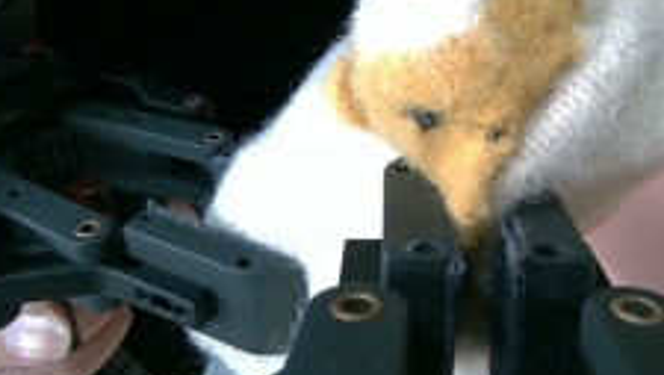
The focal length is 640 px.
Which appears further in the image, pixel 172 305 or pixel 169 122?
pixel 169 122

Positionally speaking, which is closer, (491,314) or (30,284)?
(491,314)

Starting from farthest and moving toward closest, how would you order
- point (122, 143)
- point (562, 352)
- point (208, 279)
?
point (122, 143)
point (208, 279)
point (562, 352)

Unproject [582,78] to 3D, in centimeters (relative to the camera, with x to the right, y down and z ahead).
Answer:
(3.3, -1.5, 8.2)

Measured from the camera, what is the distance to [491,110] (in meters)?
0.084

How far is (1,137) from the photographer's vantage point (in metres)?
0.173

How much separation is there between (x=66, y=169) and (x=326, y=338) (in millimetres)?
147

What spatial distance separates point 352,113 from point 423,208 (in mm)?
23

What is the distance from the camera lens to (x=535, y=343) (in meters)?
0.075

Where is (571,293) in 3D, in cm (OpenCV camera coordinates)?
(2.8, 1.2, 7.2)

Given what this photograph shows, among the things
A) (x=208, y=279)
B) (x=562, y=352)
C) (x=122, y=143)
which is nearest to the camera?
(x=562, y=352)

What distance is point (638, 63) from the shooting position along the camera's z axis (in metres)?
0.081

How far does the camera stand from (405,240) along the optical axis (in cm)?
7.7

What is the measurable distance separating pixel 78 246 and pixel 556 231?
0.098 meters

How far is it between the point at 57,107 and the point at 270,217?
0.268 ft

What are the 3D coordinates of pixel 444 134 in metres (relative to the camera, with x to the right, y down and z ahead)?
(0.016, -0.007, 0.088)

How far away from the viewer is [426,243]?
7.7 cm

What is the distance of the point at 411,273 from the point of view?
0.074 m

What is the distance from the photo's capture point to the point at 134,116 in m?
0.184

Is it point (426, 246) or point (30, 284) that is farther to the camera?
point (30, 284)

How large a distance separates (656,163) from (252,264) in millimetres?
77

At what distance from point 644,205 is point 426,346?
0.731ft

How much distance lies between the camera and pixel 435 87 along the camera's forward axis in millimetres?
83
